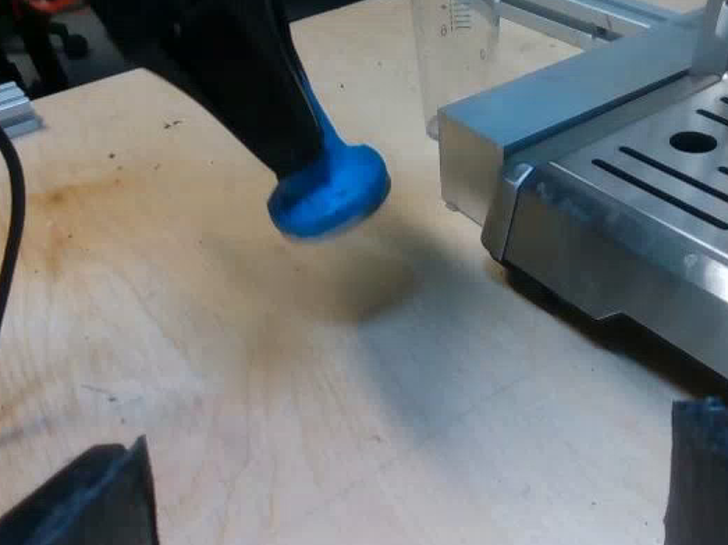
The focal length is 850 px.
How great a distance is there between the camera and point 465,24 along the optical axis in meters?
0.453

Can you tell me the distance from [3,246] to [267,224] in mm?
136

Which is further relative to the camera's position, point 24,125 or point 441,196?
point 24,125

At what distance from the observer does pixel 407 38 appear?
624 millimetres

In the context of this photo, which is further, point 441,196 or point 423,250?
point 441,196

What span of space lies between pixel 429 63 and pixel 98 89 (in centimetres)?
25.1

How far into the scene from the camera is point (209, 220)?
449 millimetres

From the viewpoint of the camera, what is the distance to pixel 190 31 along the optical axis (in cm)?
27.2

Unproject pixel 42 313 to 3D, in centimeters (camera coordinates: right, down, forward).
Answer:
(-14.7, 1.9, 39.8)

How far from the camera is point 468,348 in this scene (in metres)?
0.350

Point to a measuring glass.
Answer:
(457,32)

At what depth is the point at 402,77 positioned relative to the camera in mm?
572

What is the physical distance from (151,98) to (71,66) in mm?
1487

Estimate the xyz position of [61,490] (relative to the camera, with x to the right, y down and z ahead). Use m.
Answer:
(-0.031, 0.022, 0.087)

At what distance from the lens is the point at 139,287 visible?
0.408 metres

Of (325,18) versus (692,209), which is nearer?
(692,209)

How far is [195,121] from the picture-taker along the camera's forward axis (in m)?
0.544

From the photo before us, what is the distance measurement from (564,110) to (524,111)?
0.019 metres
